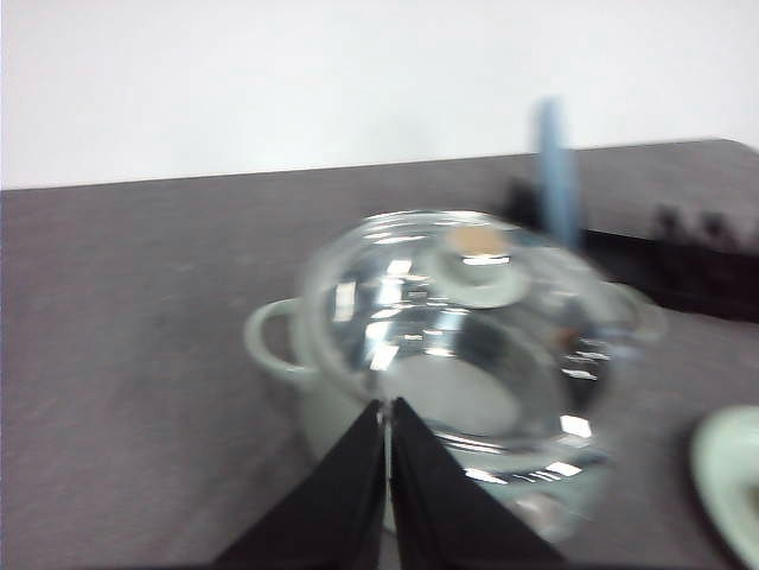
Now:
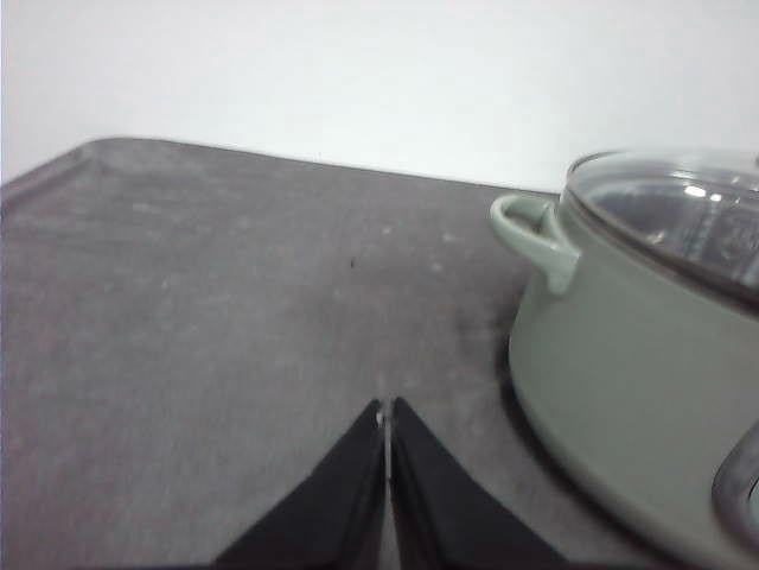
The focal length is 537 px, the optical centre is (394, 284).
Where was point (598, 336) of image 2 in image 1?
[338, 424]
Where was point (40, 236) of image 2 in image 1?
out of view
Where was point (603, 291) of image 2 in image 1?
[334, 398]
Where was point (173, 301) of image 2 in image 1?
[4, 425]
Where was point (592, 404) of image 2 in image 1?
hidden
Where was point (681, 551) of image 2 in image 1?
hidden
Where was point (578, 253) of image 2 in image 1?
[315, 369]
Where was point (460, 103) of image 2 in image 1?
[228, 104]
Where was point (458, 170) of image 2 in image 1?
[244, 162]
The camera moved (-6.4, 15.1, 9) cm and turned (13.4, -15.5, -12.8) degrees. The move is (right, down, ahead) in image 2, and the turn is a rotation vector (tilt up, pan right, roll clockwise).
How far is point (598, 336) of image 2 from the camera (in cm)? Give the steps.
Match in image 1: (338, 424)
Lens distortion: small
Corrected for the turn = (338, 424) rotated by (-13.4, 15.5, 12.8) degrees = (438, 568)
Shift in y = 568 - 336 = 232 px
Pixels from centre = 568 - 284 = 284 px
Depth = (focal length · move down - pixels from centre · move ahead) / shift = (537 · 15.1 - 284 · 9) / 232 = (8108.7 - 2556) / 232 = 5552.7 / 232 = 23.9 cm
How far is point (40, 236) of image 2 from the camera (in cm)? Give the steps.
Match in image 1: out of view, so can't triangulate
Estimated depth ≈ 45.0 cm
